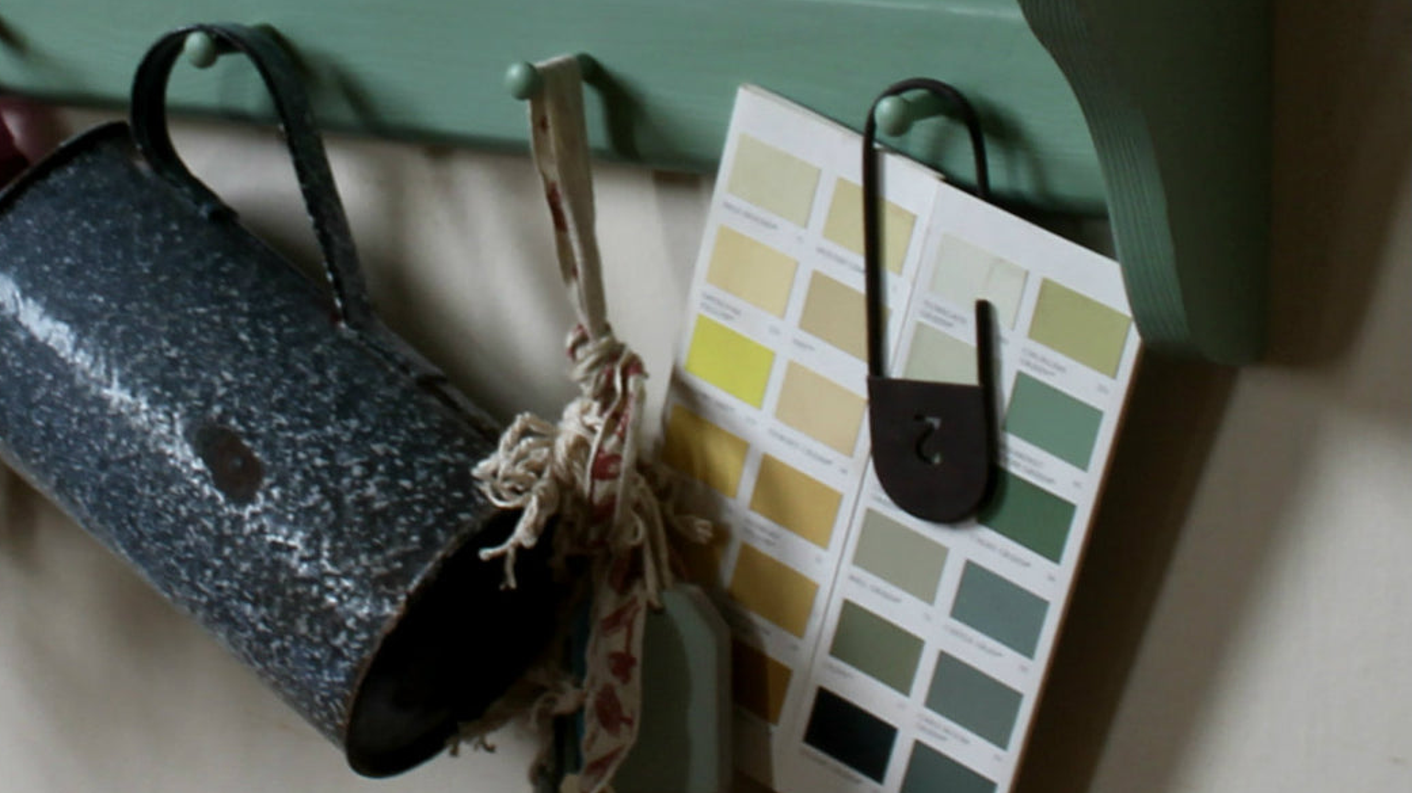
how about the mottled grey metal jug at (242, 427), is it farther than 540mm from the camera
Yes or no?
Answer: yes
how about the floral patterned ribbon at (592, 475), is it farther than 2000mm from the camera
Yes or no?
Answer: no
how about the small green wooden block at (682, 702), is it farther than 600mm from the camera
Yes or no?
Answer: yes
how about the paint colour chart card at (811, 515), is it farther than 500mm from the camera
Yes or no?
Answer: yes
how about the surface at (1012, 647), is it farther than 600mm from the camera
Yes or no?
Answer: yes
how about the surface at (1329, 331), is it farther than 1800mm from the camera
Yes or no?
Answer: no
